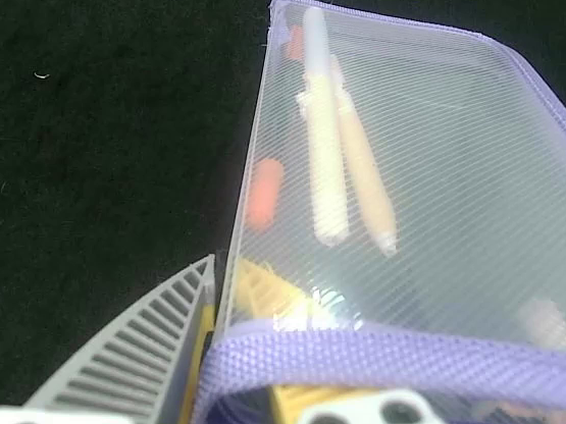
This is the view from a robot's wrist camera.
The point at [250, 64] has a depth from the camera of 0.237 m.
In the real scene, the point at [234, 32] and the point at [250, 64] are separated by 0.020 m, point to point.
Straight-line distance, the point at [355, 404] to the point at [78, 370]: 0.044 m.
In this image, the depth of the point at [239, 18] is roughly 0.241 m.
In this image, the depth of the point at [461, 23] is roughly 0.261 m.
When the point at [78, 370] and the point at [234, 32] are compared by distance to the camera, the closer is the point at [78, 370].
The point at [160, 281] sits 0.220 m from the camera.
The distance from the camera to the point at [355, 404] comes out to 0.066 m.
